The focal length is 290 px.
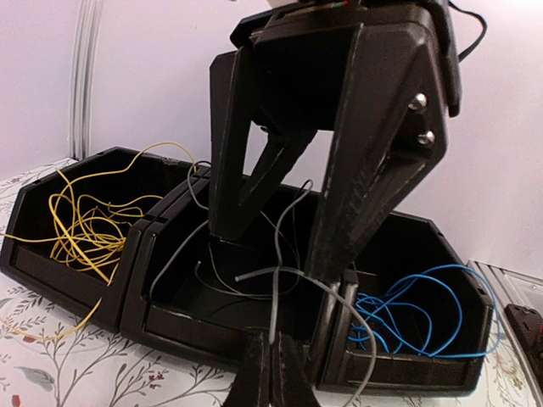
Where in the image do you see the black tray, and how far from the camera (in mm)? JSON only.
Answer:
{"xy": [196, 331], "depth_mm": 151}

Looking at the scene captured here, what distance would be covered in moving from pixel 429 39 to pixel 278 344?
0.10 m

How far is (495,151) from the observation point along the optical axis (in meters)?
0.32

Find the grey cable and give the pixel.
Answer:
[276,306]

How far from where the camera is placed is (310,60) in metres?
0.10

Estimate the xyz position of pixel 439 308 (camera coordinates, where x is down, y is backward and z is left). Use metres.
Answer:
(0.091, -0.202, -0.143)

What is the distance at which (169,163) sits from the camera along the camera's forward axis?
28.4cm

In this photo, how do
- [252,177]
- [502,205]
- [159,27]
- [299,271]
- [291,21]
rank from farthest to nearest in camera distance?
[159,27] → [502,205] → [299,271] → [252,177] → [291,21]

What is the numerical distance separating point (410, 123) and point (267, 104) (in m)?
0.06

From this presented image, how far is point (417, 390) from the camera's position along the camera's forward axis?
0.14m

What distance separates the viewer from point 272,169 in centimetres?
13.9

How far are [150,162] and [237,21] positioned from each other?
23.6 cm

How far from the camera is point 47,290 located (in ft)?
0.49

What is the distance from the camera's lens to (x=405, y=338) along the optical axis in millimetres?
210

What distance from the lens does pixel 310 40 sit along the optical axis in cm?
9.4

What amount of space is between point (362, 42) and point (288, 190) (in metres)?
0.21

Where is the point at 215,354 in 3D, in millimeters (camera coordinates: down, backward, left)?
(88, -146, 31)

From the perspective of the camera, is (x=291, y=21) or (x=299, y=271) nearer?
(x=291, y=21)

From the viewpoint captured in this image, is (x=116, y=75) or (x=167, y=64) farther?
(x=116, y=75)
